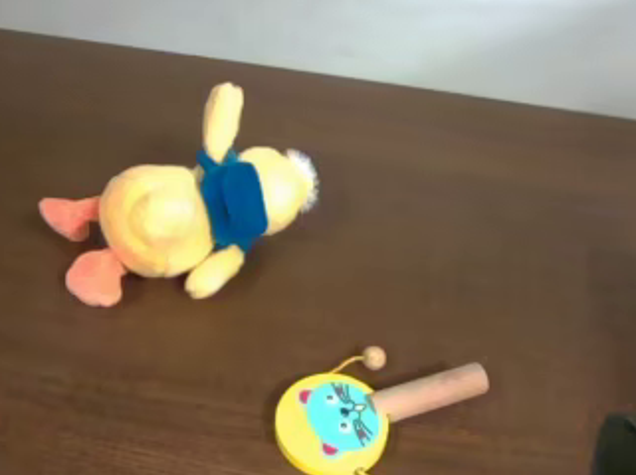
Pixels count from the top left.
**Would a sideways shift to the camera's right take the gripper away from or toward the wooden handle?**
Toward

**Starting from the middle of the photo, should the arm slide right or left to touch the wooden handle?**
Right

